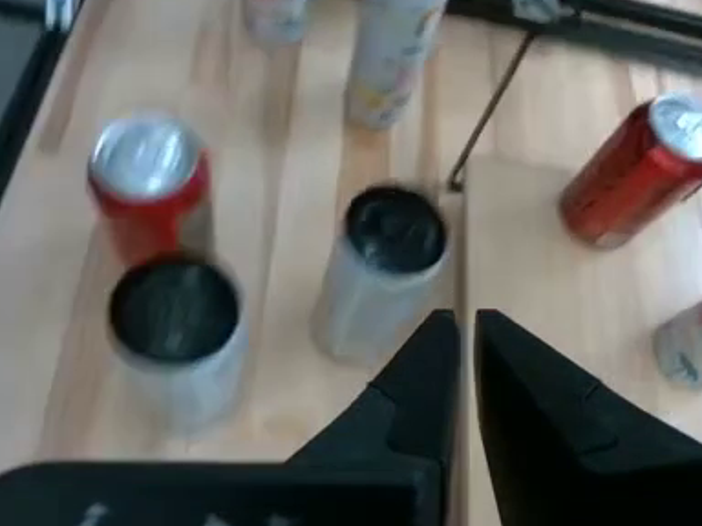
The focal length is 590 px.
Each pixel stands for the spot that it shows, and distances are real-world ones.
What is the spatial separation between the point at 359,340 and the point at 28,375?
0.673 feet

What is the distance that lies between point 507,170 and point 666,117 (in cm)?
14.0

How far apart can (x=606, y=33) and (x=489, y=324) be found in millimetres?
630

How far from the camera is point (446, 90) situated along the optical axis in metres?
0.554

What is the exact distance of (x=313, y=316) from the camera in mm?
426

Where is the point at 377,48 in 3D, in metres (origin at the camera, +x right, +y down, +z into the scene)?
(0.021, -0.161, 0.440)

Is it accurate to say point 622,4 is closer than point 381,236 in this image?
No

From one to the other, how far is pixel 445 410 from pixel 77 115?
0.484 metres

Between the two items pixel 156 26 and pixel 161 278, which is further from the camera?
pixel 156 26

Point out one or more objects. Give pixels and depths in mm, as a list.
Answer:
- loose cans (390, 240): 298 mm

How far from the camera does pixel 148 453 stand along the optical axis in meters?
0.384

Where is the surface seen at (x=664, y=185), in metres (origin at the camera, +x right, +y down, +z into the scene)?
(0.201, -0.049, 0.357)

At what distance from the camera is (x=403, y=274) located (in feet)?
0.960

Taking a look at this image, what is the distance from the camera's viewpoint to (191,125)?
492 mm

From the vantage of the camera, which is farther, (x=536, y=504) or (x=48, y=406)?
(x=48, y=406)

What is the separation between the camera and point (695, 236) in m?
0.525

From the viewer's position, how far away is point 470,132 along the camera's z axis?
0.537 meters

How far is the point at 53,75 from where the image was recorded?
0.492 m
